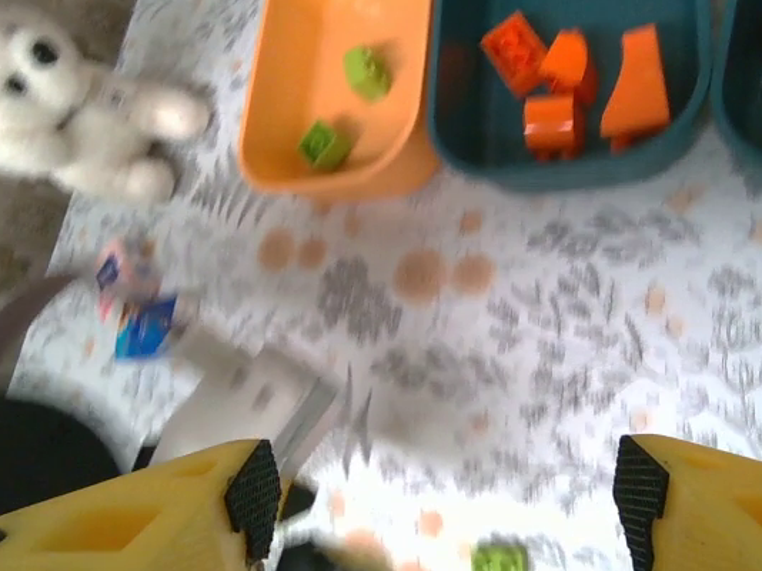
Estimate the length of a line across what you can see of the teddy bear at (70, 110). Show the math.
Real span ≈ 11.3 cm
Edges: (37, 177), (95, 63)
Span in the image = √((95 − 37)² + (177 − 63)²) = 128 px
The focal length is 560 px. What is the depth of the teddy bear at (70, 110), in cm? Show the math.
Distance = focal length × real span ÷ span in the image = 560 × 11.3 ÷ 128 = 49.4 cm
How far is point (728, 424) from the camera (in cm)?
28.9
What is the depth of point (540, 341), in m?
0.348
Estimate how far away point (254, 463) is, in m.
0.083
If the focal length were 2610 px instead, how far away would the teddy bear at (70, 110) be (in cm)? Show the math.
Distance = focal length × real span ÷ span in the image = 2610 × 11.3 ÷ 128 = 230.4 cm
